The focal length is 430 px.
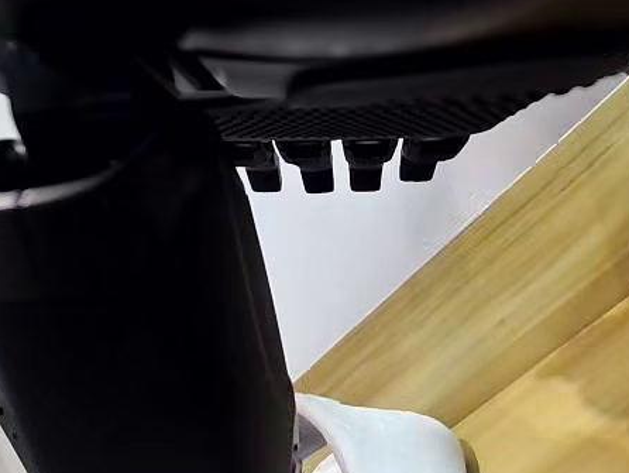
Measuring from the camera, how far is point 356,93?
0.055 metres

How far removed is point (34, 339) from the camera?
46mm

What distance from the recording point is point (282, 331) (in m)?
0.279

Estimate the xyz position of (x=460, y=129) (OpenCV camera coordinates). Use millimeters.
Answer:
(25, -19, 74)

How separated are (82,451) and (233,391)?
19 millimetres

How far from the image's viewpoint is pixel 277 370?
69 millimetres

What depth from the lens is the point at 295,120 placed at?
0.065 metres

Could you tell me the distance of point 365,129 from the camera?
7.2cm

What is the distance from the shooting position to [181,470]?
0.056m

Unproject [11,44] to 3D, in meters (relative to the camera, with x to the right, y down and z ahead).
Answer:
(-0.033, -0.021, 0.047)

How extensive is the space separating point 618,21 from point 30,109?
0.221 feet

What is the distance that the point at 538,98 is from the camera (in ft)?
0.205

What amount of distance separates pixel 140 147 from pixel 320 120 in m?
0.028

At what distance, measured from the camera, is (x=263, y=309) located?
0.064 m

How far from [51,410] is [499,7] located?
0.217 feet

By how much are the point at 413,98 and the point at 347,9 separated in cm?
1.8

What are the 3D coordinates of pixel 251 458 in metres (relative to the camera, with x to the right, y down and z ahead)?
(-0.009, 0.033, 0.063)

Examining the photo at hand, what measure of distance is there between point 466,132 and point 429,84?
2.7 centimetres
